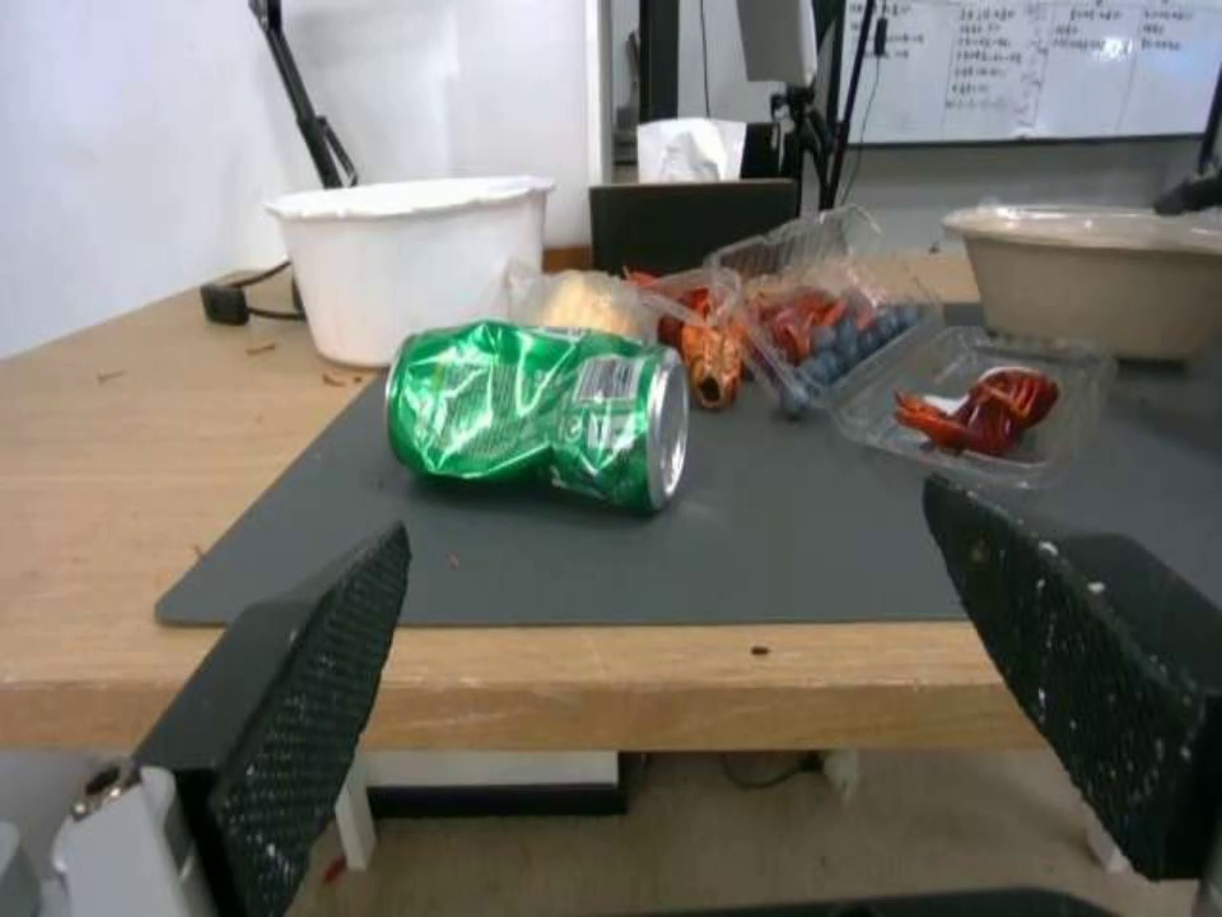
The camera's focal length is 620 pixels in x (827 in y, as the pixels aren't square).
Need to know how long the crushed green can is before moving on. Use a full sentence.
Tip to tip, the crushed green can measures about 14.5 cm.
